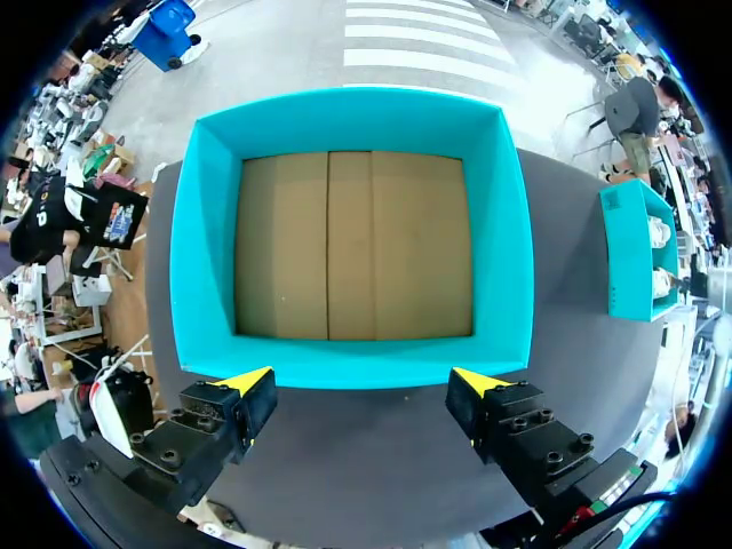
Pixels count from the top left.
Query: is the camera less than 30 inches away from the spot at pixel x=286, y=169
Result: Yes
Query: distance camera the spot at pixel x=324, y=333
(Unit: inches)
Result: ~13.0 inches
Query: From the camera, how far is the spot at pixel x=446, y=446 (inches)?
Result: ~13.4 inches
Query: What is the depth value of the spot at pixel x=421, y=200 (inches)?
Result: ~13.1 inches
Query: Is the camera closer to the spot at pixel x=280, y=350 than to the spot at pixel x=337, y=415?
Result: Yes
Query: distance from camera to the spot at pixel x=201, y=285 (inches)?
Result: ~9.8 inches
